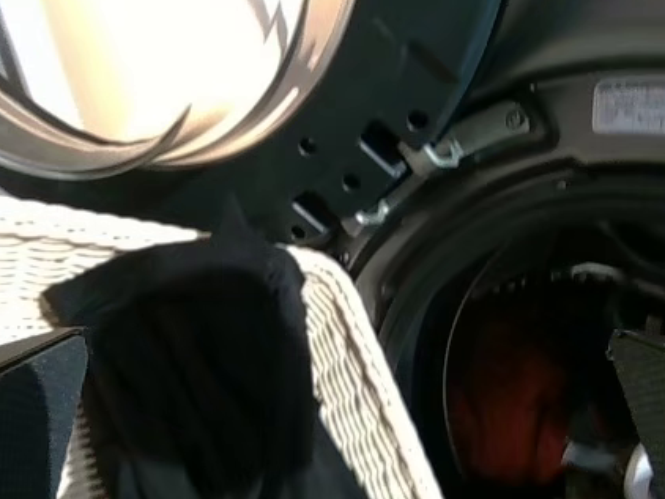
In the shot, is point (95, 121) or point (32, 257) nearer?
point (32, 257)

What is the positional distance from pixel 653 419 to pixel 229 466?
0.665 ft

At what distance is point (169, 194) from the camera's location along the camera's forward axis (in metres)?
0.38

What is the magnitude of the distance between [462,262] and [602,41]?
0.438 ft

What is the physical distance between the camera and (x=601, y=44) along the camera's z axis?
0.969ft

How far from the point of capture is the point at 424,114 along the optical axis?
309 millimetres

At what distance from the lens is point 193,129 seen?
33.6cm

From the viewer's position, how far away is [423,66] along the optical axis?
293 mm

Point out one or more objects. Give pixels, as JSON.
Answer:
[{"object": "red-orange garment", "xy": [519, 400]}, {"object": "glass door", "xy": [144, 16]}]

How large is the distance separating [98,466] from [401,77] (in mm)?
230

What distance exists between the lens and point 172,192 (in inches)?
15.05

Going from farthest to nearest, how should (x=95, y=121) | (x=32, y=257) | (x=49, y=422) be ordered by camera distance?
(x=95, y=121)
(x=32, y=257)
(x=49, y=422)

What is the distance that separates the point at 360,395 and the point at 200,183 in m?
0.17

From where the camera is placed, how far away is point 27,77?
0.37 m

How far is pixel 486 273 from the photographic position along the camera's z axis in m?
0.38

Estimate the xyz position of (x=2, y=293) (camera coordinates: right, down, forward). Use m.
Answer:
(-0.149, 0.020, 0.266)

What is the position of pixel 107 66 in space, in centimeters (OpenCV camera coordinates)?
(-12.8, -10.5, 34.9)

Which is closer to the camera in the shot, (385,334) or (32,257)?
(32,257)
